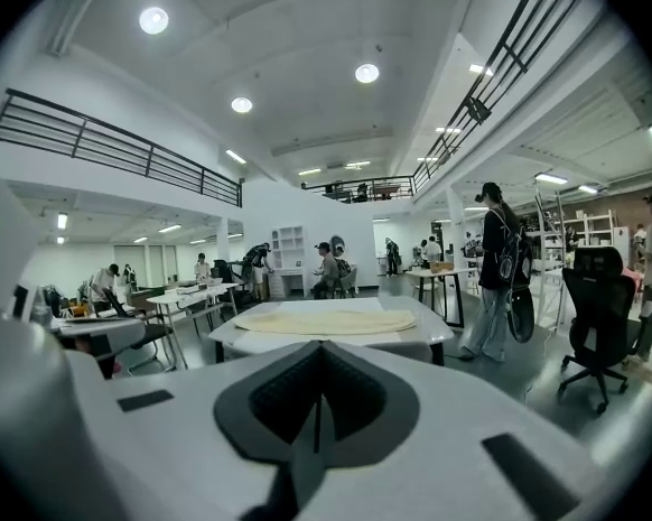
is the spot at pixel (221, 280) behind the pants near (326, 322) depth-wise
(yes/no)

Yes

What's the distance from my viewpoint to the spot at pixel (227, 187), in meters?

Approx. 4.712 meters

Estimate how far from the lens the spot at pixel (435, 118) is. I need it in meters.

Approx. 4.216 meters

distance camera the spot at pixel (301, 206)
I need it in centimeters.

Approx. 468.4 centimeters

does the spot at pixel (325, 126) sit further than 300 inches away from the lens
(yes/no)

No

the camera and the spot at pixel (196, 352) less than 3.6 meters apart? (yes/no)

Yes

